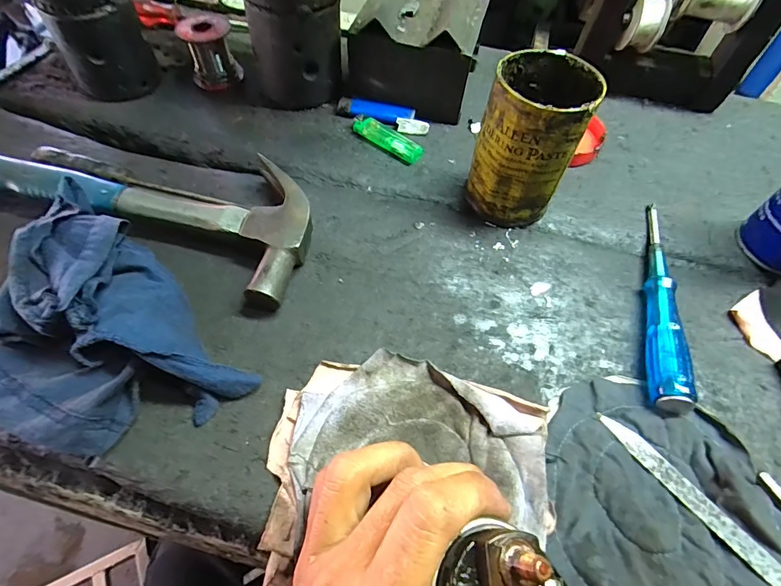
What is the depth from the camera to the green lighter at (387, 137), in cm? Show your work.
Edges: (354, 120), (419, 158)
Physical span across the line of sight ~ 7.5 cm
Span in pixels = sqrt((419 - 354)**2 + (158 - 120)**2) = 75 px
Focal length ~ 420 px
Distance = focal length * physical span / span in pixels = 420 * 7.5 / 75 = 42.0 cm
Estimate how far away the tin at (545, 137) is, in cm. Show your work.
Edges: (571, 53), (484, 220)
Physical span across the line of sight ~ 15.1 cm
Span in pixels = sqrt((571 - 484)**2 + (220 - 53)**2) = 188 px
Distance = focal length * physical span / span in pixels = 420 * 15.1 / 188 = 33.7 cm
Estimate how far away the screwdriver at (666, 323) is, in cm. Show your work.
Edges: (646, 206), (676, 414)
Physical span across the line of sight ~ 16.2 cm
Span in pixels = sqrt((676 - 646)**2 + (414 - 206)**2) = 210 px
Distance = focal length * physical span / span in pixels = 420 * 16.2 / 210 = 32.4 cm
